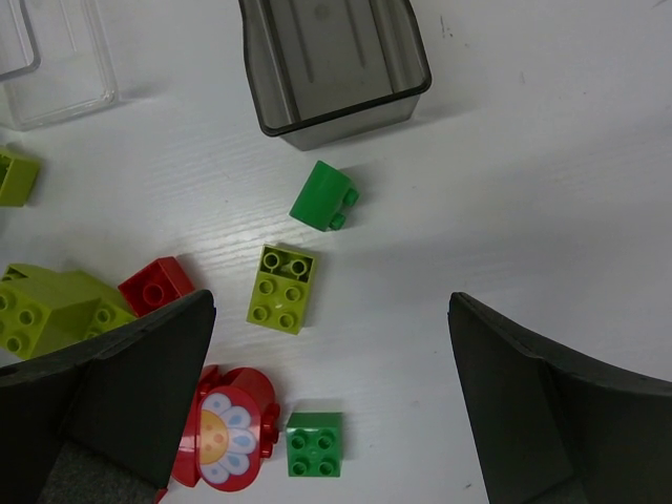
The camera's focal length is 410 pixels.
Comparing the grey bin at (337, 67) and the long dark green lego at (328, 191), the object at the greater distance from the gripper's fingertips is the grey bin.
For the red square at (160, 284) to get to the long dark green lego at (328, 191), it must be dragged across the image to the right.
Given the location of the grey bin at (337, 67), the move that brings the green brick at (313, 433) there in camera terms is 1.4 cm right, 21.7 cm up and 0.3 cm forward.
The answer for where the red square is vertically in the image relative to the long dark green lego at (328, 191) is down.
